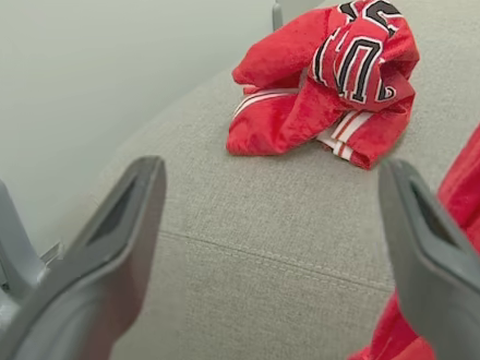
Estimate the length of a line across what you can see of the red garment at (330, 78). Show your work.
Physical size ≈ 14.8 cm
Opposite edges: (235, 68), (410, 87)
Size in pixels = √((410 - 235)² + (87 - 68)²) = 176 px
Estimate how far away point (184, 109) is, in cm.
55.1
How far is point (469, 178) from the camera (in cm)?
19.8
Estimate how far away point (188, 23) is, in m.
1.02
